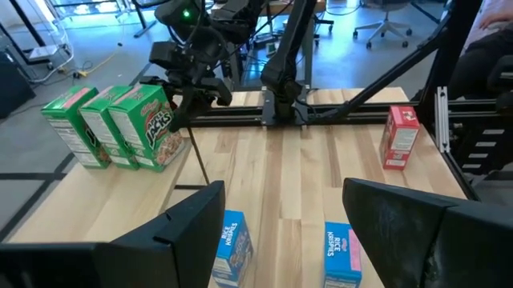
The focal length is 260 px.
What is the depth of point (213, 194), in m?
0.090
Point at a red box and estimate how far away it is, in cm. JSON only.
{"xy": [403, 126], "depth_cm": 49.4}
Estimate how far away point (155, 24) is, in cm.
453.6
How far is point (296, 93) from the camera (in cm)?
66.0
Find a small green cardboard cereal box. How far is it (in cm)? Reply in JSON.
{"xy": [94, 114], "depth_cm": 35.8}
